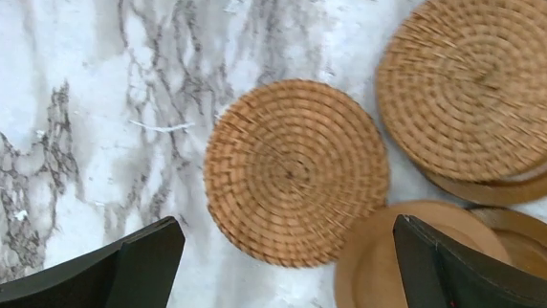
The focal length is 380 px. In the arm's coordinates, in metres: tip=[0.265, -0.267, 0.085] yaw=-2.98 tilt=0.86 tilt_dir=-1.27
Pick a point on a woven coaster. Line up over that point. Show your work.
Woven coaster: pixel (296, 168)
Where the gripper would land: (309, 207)
Gap right in the picture ≈ -0.006 m
Gap up in the picture ≈ 0.022 m
Picture right, in the arm's axes = (cos(yaw), sin(yaw)) = (cos(-2.98), sin(-2.98)) = (-0.987, -0.161)
Picture up, in the arm's axes = (-sin(yaw), cos(yaw)) = (0.161, -0.987)
Move = gap right * picture right + gap up * picture up = -0.006 * (-0.987, -0.161) + 0.022 * (0.161, -0.987) = (0.009, -0.021) m
Target = tip + move = (0.265, -0.267) + (0.009, -0.021) = (0.274, -0.288) m
Length of the move = sqrt(0.009^2 + (-0.021)^2) = 0.023 m
Lined up before moving (within 0.02 m)? 0.023 >= 0.02, so no
